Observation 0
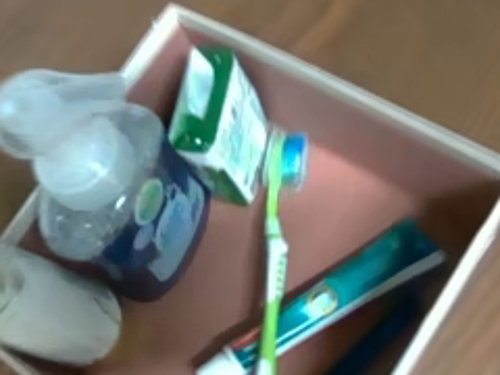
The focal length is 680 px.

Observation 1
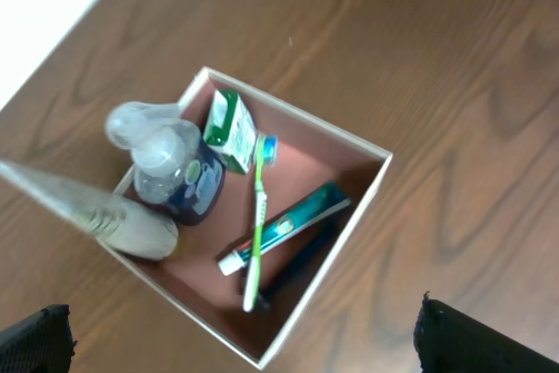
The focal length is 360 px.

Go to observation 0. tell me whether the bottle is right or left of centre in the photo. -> left
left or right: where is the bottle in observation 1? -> left
